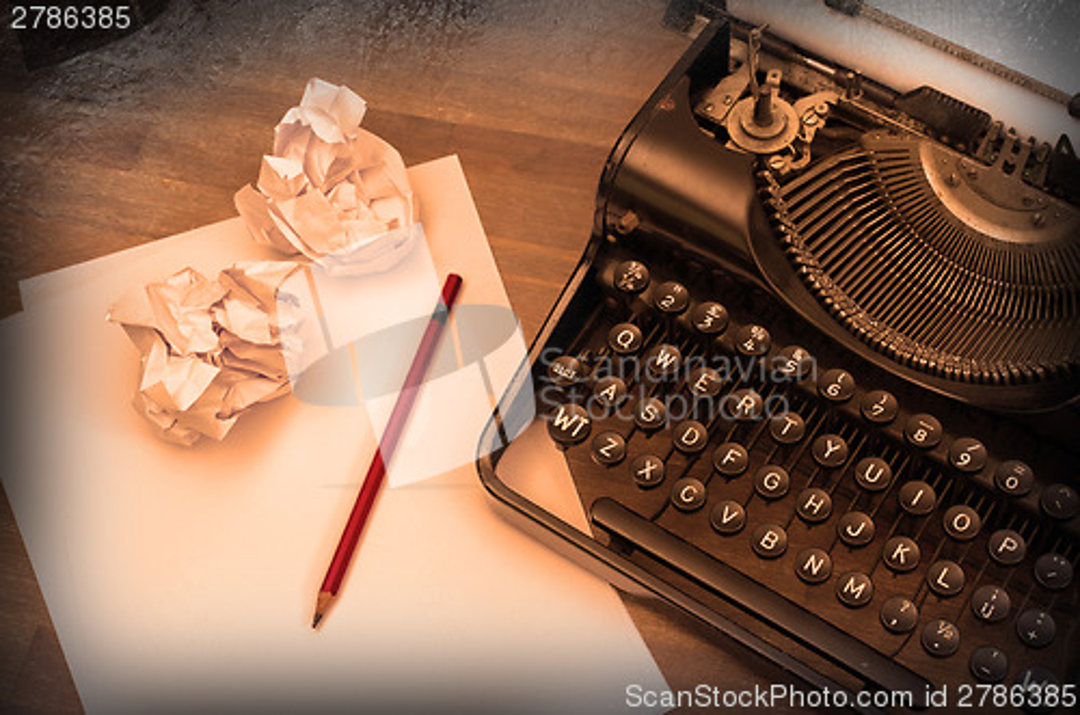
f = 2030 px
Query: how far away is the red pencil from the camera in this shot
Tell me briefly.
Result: Looking through the camera, the red pencil is about 88.6 centimetres away.
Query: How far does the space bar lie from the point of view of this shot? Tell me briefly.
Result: Relative to the camera, the space bar sits at a depth of 81.4 centimetres.
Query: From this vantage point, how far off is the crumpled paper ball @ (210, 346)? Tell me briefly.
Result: From where the picture was taken, the crumpled paper ball @ (210, 346) is about 86.1 centimetres away.
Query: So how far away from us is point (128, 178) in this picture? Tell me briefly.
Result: The camera sees point (128, 178) at a depth of 95.4 centimetres.
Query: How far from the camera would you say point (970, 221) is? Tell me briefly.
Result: Point (970, 221) sits 82.7 centimetres from the camera.
